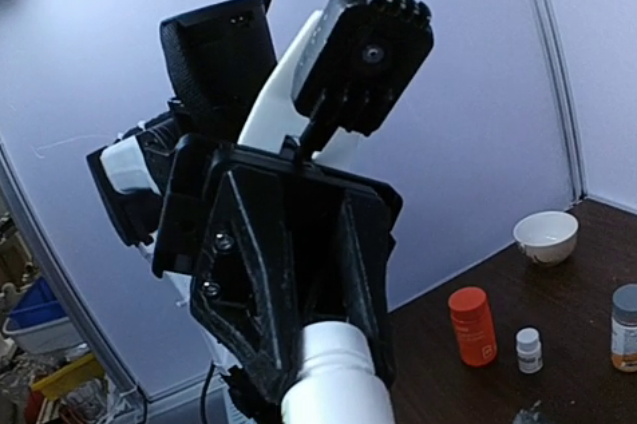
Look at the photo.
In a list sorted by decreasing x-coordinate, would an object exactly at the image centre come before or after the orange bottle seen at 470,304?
after
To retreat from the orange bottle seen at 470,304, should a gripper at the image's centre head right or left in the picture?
left
